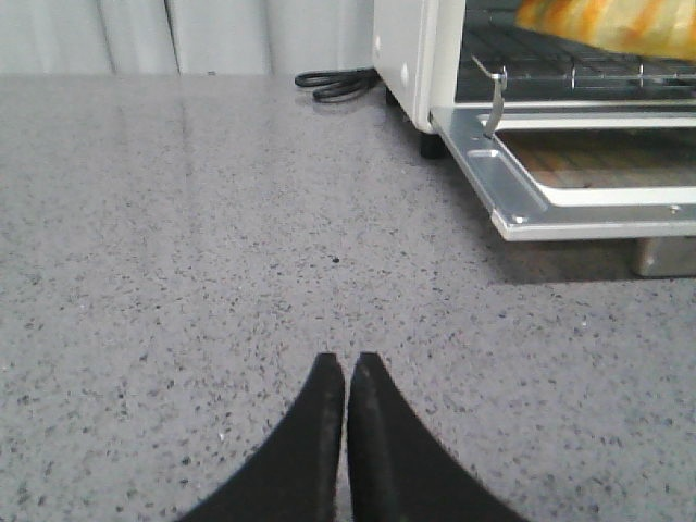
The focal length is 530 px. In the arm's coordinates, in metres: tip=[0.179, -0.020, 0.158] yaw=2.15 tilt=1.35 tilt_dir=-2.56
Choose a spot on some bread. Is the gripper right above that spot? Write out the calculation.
Bread: at (648, 27)
Going straight down, the gripper lands: below the image
Offset right in the image ≈ 0.180 m
Offset up in the image ≈ 0.265 m
Image right, in the arm's axes = (cos(yaw), sin(yaw)) = (cos(2.15), sin(2.15)) = (-0.547, 0.837)
Image up, in the arm's axes = (-sin(yaw), cos(yaw)) = (-0.837, -0.547)
Move = offset right × image right + offset up × image up = 0.180 × (-0.547, 0.837) + 0.265 × (-0.837, -0.547) = (-0.320, 0.006) m
New position = tip + move = (0.179, -0.020) + (-0.320, 0.006) = (-0.141, -0.014) m
Distance to move = √((-0.320)² + 0.006²) = 0.320 m
Lined up (within 0.02 m)? 0.320 ≥ 0.02, so no
